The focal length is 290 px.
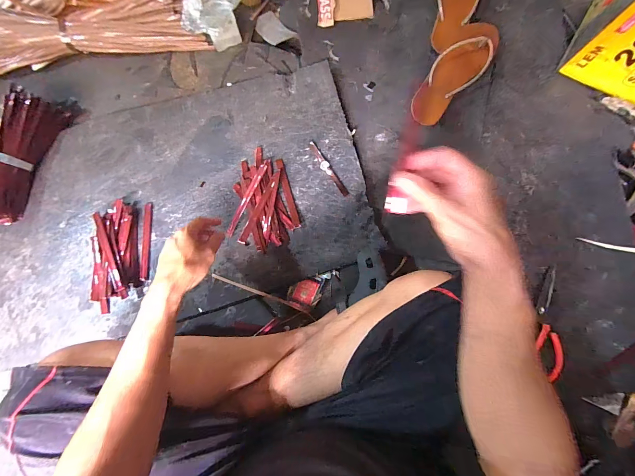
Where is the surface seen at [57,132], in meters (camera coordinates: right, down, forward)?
(-0.506, -0.205, 0.562)

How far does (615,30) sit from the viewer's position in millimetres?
486

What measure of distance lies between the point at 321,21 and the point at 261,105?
0.244m

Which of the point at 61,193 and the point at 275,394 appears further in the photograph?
the point at 61,193

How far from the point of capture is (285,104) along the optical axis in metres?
0.578

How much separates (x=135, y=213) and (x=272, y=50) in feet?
1.453

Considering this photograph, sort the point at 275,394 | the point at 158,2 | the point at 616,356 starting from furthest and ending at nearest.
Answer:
the point at 158,2 → the point at 616,356 → the point at 275,394

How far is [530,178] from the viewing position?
0.590 meters

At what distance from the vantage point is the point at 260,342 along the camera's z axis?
50.9 cm

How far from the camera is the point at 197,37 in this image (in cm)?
61.8

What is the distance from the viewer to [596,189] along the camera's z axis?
56.3 centimetres

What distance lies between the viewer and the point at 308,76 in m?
0.587

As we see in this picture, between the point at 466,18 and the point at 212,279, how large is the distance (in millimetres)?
723

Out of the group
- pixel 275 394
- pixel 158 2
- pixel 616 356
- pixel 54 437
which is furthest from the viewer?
pixel 158 2

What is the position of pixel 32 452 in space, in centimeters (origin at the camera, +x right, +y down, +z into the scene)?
(-31.5, 23.7, 32.1)

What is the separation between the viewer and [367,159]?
583mm

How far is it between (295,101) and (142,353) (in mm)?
498

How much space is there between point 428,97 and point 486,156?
0.174 m

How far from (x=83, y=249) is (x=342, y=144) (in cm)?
53.3

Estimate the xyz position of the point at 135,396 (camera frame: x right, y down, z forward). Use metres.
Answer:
(-0.194, 0.168, 0.309)

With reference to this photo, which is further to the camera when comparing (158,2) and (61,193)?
(158,2)

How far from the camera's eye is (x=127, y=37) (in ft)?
2.005
